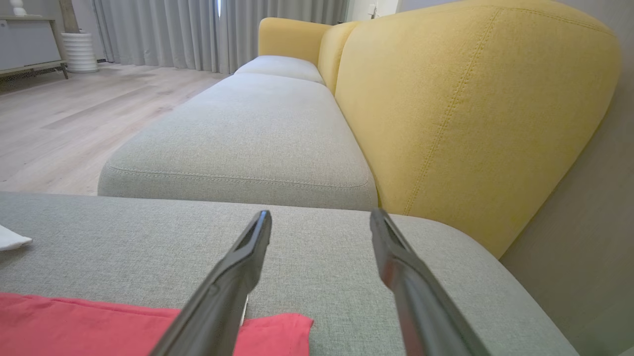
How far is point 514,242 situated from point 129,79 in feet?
10.15

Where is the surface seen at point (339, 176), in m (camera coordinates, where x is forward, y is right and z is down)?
(0.496, 0.045, -0.042)

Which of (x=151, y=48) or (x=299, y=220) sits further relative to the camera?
(x=151, y=48)

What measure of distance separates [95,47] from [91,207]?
3.79m

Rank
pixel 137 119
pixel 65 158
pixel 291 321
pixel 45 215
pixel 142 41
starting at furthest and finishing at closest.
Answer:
pixel 142 41, pixel 137 119, pixel 65 158, pixel 45 215, pixel 291 321

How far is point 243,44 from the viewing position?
2958 millimetres

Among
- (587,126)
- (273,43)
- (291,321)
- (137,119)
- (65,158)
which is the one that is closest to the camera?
(291,321)

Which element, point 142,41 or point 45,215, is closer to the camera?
point 45,215

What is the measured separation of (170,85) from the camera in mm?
2260

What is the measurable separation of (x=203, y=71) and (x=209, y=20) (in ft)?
1.89

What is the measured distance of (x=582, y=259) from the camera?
41.7 cm

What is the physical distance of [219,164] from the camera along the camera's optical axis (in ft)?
1.51

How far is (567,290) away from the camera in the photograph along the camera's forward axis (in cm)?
43.8

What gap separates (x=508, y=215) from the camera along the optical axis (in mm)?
476

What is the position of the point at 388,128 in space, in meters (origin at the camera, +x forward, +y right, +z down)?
(0.542, 0.157, -0.153)

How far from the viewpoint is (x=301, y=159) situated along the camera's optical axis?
50.1 cm

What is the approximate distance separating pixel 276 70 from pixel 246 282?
5.492 ft

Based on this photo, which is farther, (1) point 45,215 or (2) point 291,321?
(1) point 45,215

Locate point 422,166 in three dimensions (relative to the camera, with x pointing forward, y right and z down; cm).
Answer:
(43.6, 18.8, -5.6)

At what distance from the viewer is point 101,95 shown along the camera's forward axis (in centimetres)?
179.2

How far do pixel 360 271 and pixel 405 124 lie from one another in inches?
13.05

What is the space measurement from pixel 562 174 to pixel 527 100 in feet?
0.60

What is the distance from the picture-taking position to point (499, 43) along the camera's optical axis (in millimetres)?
326
